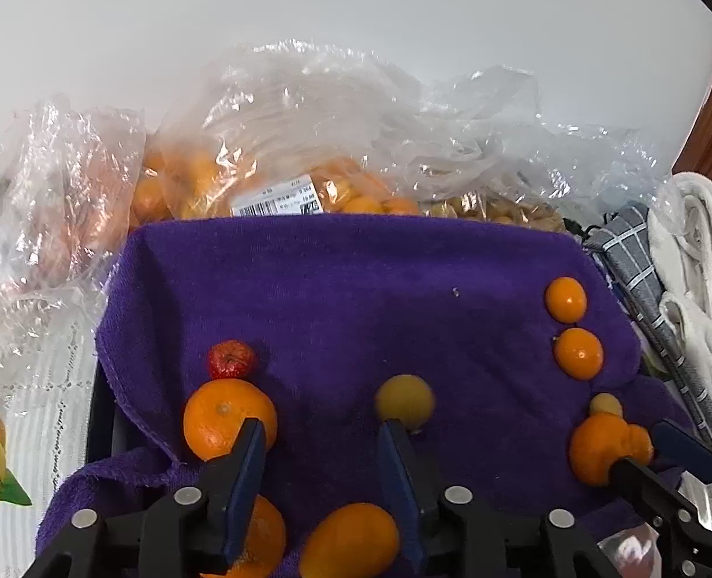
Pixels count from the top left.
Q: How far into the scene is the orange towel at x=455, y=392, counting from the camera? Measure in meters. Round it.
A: I can't answer that: there isn't an orange towel in the photo.
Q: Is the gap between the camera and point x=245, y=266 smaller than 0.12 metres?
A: no
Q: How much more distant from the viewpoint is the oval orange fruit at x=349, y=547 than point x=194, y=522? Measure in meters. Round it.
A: approximately 0.04 metres
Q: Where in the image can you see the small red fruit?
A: x=231, y=359
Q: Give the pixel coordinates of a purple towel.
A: x=357, y=296
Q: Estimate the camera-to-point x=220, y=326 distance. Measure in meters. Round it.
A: approximately 0.18 metres
